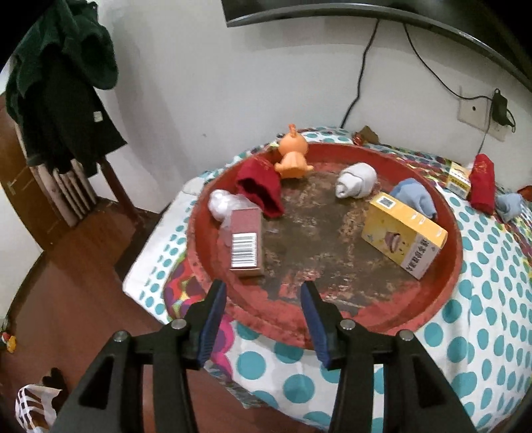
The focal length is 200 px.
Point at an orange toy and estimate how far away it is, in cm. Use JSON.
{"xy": [293, 157], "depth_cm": 28.2}
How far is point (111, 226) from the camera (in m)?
1.487
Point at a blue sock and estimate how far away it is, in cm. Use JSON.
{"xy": [414, 197], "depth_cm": 18.6}
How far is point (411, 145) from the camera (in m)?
0.364
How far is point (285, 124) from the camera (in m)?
0.493
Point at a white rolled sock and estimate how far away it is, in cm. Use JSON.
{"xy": [355, 180], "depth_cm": 24.5}
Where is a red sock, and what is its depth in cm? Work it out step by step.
Position in the image: (260, 187)
Edges: (241, 165), (282, 202)
Size in pixels = sqrt((282 - 241)**2 + (202 - 165)**2) = 55 px
Actual size ~ 6.9 cm
Depth = focal length * actual size / size in pixels = 200 * 6.9 / 55 = 25.1 cm
